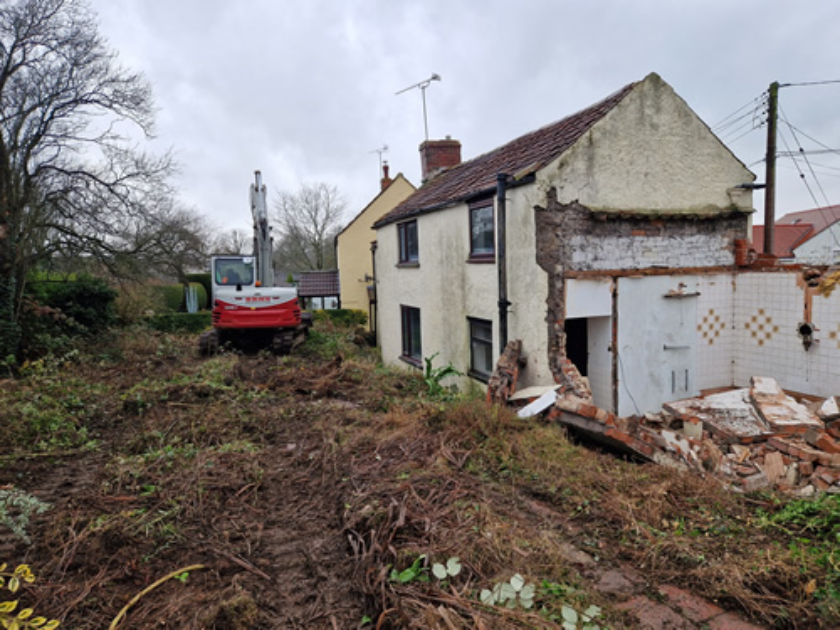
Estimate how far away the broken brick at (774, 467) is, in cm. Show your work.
Edge pixels: (774, 451), (774, 484)
True span ≈ 37.4 cm
Apparent span = 484 - 451 = 33 px
Focal length ≈ 510 px
Distance from the camera = focal length * true span / apparent span = 510 * 37.4 / 33 = 578.0 cm
